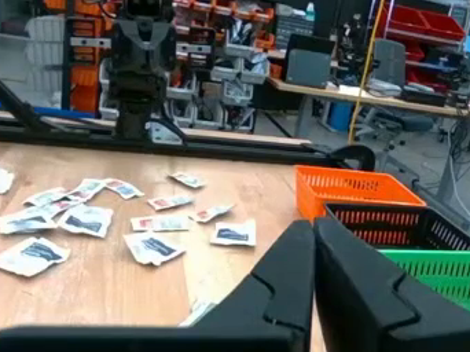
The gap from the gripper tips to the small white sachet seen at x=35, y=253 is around 38.1cm.
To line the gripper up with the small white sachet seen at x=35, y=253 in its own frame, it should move 22.5cm left and 16.9cm down.
